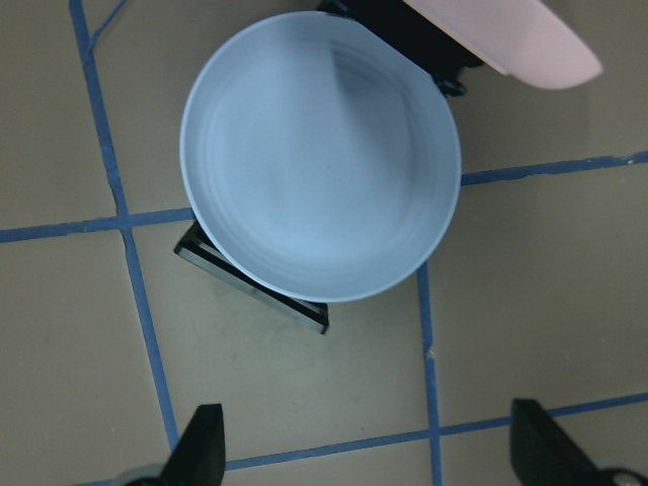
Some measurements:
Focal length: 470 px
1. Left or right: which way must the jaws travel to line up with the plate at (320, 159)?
Left
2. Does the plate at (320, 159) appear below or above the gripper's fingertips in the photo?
Above
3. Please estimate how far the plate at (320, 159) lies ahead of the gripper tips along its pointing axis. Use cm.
22 cm
